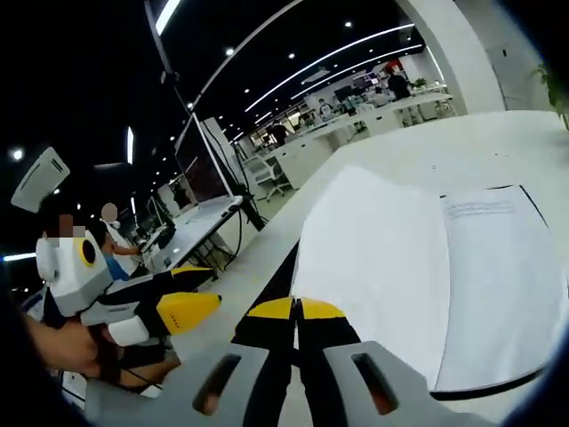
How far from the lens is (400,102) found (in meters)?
2.10

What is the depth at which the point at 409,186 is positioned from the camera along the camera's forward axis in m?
0.35

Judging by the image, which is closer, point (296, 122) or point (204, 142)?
point (204, 142)

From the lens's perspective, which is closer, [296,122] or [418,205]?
[418,205]

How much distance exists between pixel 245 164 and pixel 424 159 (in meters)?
3.26

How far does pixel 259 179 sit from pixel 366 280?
3256 millimetres

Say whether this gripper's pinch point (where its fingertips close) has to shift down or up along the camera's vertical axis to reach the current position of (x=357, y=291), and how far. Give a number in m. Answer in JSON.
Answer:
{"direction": "down", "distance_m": 0.033}

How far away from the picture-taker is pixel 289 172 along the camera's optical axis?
2864 millimetres

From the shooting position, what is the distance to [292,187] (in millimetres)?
3322

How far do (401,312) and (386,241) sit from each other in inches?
5.08

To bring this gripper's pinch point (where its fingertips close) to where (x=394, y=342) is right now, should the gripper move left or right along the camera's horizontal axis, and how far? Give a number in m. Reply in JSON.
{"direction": "right", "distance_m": 0.095}

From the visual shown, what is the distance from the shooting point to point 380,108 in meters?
2.24

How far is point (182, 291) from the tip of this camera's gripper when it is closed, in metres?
0.12

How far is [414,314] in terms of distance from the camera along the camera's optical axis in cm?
14.4

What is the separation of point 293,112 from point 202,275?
5.77m

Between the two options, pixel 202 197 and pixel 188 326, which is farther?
pixel 202 197

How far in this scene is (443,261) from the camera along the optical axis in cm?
16.7

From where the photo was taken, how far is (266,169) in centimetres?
311.9

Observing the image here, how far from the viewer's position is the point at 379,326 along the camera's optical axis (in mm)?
159

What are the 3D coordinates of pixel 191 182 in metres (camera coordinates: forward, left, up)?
(0.594, 0.359, 0.126)

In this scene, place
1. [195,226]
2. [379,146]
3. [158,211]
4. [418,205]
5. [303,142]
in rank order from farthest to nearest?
[303,142], [158,211], [379,146], [195,226], [418,205]

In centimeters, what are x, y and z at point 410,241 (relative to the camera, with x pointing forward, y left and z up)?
(23.1, -16.9, -3.4)

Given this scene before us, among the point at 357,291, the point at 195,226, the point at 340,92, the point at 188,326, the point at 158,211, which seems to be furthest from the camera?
the point at 340,92

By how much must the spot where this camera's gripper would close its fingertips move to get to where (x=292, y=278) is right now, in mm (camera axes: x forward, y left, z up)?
(186, 5, -43)

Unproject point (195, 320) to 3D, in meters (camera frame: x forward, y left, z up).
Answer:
(0.112, 0.073, -0.077)

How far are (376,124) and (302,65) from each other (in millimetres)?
3590

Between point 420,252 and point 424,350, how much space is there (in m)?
0.13
